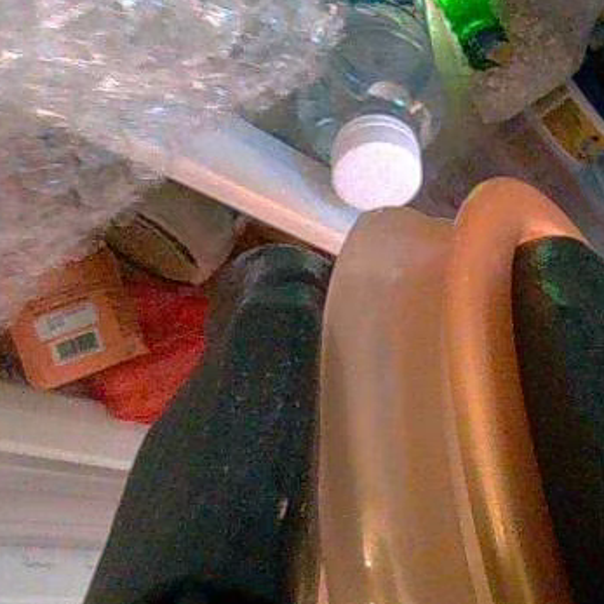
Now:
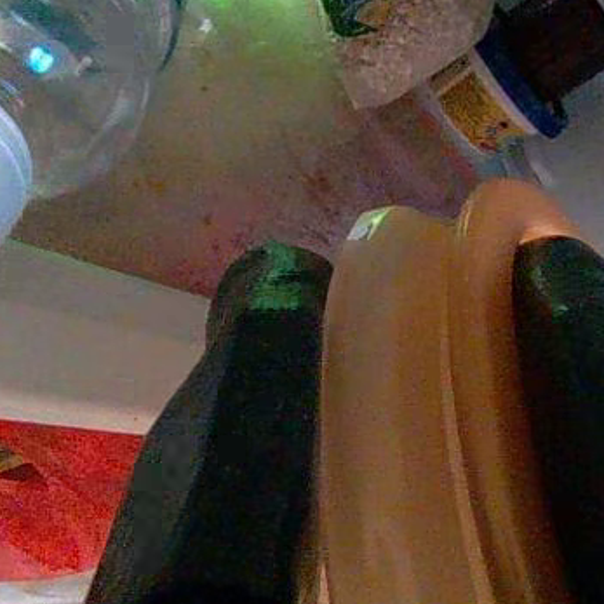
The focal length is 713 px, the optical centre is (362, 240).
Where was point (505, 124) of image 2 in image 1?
[597, 138]
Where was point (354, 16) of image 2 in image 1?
[485, 55]
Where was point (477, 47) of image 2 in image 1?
[574, 78]
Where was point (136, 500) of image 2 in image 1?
on the gripper
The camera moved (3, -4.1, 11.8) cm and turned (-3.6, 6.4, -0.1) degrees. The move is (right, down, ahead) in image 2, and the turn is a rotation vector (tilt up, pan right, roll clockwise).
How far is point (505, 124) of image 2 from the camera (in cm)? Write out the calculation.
Match in image 1: (597, 138)
Lens distortion: small
With the camera's turn undone = (597, 138) rotated by (3.6, -6.4, 0.1) degrees = (514, 96)
Shift in y = 96 - 124 = -28 px
Pixels from centre = 96 - 240 = -144 px
Depth = (focal length × move down - pixels from centre × move ahead) / shift = (713 × (-4.1) - (-144) × 11.8) / (-28) = (-2923.3 - (-1699.2)) / (-28) = -1224.1 / (-28) = 43.7 cm
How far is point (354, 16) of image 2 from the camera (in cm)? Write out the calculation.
Match in image 1: (485, 55)
Lens distortion: small
With the camera's turn undone = (485, 55) rotated by (3.6, -6.4, 0.1) degrees = (406, 9)
Shift in x = 406 - 354 = 52 px
Pixels from centre = 406 - 362 = 44 px
Depth = (focal length × move right - pixels from centre × move ahead) / shift = (713 × 3 - 44 × 11.8) / 52 = (2139 - 519.2) / 52 = 1619.8 / 52 = 31.1 cm
